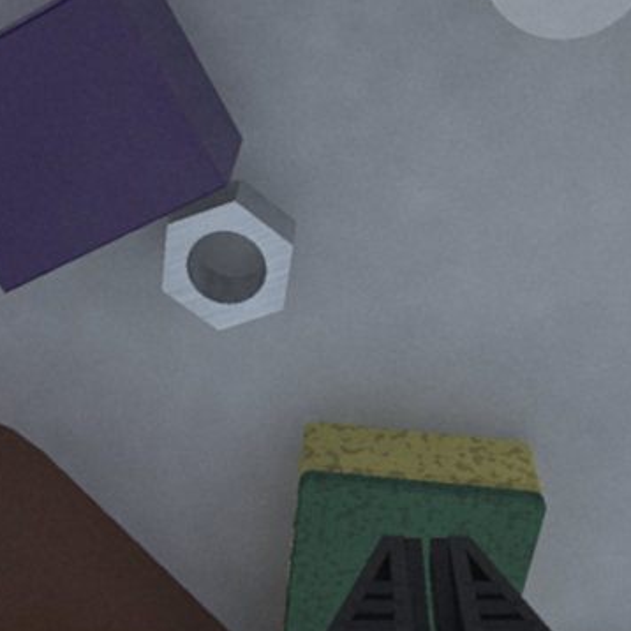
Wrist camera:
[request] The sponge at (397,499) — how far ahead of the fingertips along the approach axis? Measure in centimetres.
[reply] 11.4 cm
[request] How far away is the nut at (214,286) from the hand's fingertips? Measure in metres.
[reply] 0.151 m
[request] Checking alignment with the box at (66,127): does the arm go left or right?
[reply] left
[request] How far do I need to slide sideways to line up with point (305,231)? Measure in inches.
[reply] 0.9 in left
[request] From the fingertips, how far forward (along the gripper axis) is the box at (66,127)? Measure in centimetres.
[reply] 11.3 cm
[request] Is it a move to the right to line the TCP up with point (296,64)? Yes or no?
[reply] no
